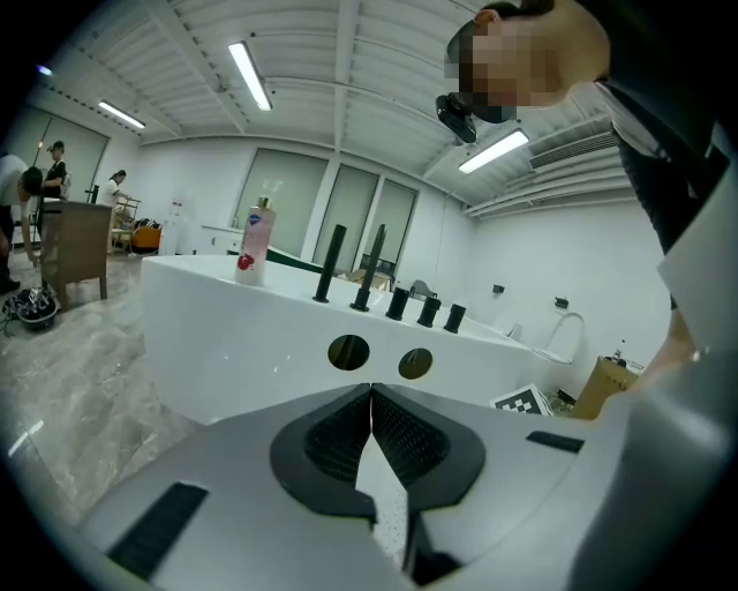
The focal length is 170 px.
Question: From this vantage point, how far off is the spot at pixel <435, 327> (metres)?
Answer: Looks like 0.514 m.

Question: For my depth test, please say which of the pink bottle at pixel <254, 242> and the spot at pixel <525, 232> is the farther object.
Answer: The spot at pixel <525, 232> is deeper.

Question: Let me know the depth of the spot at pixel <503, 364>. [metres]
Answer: I'd estimate 0.576 m.

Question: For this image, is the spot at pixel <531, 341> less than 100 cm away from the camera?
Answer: no

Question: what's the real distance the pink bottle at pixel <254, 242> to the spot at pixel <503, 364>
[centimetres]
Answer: Best guess: 92.1 cm.

